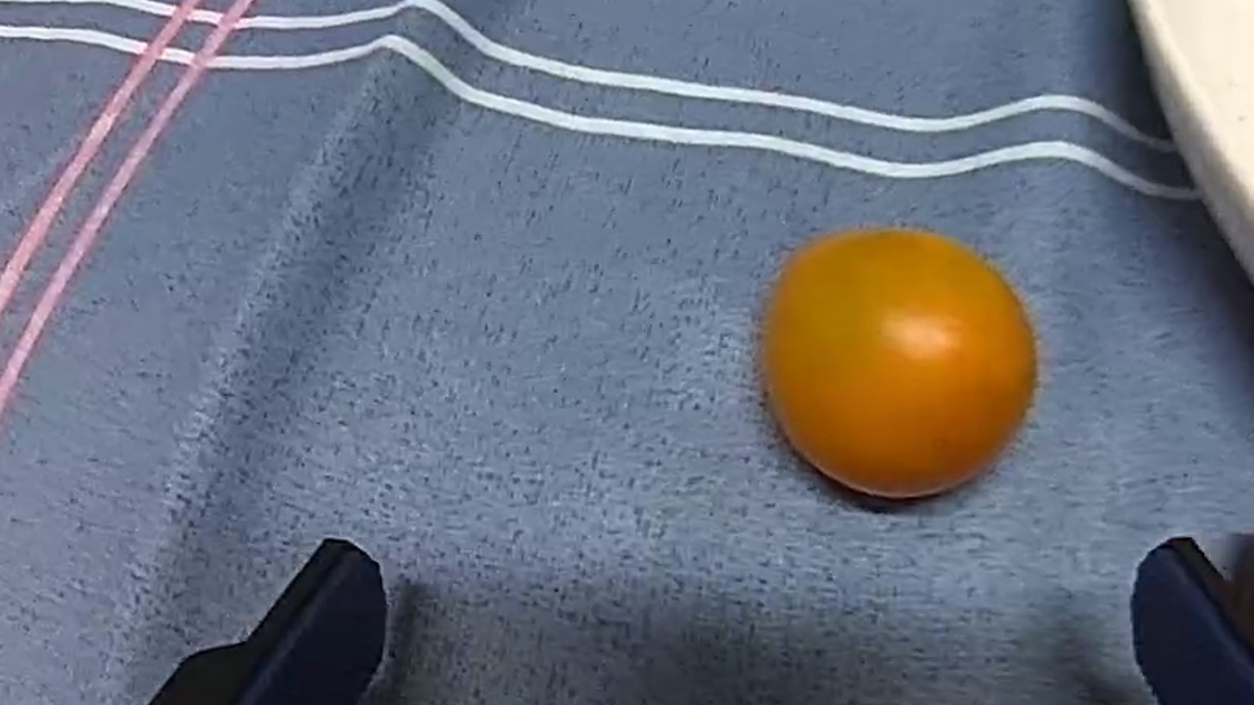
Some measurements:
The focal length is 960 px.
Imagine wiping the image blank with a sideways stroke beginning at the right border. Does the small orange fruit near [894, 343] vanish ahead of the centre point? yes
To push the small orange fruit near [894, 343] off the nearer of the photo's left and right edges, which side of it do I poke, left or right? left
